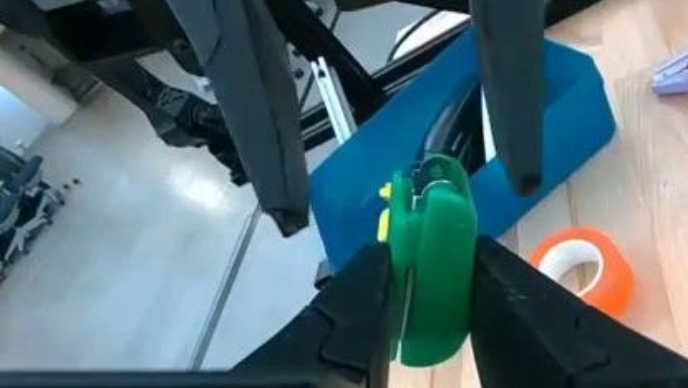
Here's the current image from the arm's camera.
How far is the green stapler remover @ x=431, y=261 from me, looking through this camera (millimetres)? around 92 mm
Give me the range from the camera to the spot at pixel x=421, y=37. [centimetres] around 70.3 cm
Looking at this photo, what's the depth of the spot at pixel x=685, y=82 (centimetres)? around 36.6 cm
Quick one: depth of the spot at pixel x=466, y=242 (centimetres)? around 9.2 cm
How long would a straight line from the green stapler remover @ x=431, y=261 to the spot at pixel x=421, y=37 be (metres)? around 0.655 m
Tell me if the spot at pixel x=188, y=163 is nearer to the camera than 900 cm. yes
